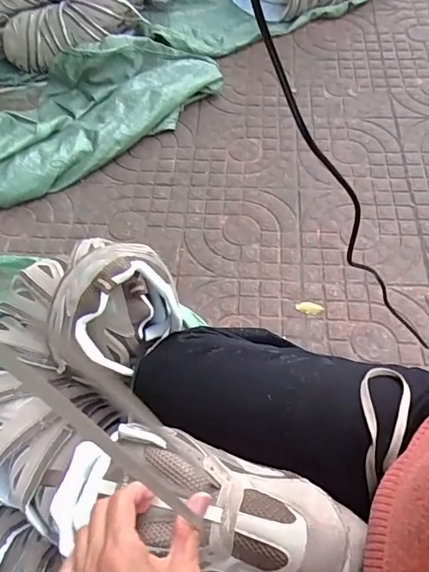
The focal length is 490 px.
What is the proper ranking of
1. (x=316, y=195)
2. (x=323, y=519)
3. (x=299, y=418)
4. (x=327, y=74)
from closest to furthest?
(x=323, y=519) → (x=299, y=418) → (x=316, y=195) → (x=327, y=74)

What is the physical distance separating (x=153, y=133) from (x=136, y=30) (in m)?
0.31

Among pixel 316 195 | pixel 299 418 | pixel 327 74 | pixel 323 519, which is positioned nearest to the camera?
pixel 323 519

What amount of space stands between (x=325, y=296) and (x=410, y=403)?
0.50 metres

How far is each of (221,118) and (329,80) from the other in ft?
1.05

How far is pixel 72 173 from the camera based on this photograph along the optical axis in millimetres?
1058

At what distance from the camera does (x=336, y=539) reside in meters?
0.37

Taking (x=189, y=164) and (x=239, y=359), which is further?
(x=189, y=164)

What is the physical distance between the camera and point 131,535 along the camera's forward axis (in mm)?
331

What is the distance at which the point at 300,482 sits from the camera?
1.387ft

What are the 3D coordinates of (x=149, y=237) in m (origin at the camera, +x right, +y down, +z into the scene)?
(-0.136, -0.101, 1.004)

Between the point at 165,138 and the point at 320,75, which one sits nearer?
the point at 165,138

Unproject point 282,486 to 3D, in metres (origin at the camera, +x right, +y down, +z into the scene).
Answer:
(0.058, 0.170, 0.420)

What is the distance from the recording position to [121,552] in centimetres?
31.8

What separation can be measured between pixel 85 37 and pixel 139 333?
2.971ft

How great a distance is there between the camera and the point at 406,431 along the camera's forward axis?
0.43 meters

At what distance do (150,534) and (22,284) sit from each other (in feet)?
1.05

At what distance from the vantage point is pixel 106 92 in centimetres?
116.1

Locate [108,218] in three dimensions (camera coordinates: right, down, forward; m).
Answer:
(-0.226, -0.144, 1.024)

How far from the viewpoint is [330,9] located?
4.447 feet

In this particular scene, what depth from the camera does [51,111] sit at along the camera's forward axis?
114.4 centimetres

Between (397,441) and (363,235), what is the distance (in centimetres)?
65.0

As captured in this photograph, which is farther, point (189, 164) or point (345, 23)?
point (345, 23)
